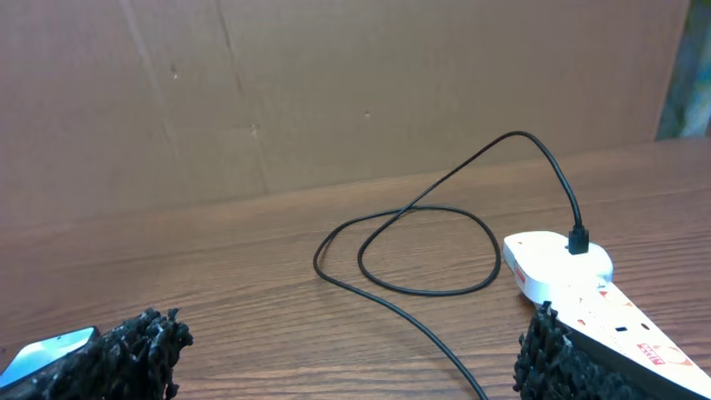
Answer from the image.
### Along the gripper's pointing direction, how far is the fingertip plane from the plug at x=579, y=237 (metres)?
0.176

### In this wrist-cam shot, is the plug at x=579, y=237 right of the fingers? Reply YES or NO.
YES

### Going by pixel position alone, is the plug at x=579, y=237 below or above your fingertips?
above

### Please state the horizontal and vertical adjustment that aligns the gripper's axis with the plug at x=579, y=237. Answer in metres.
right 0.179, down 0.075

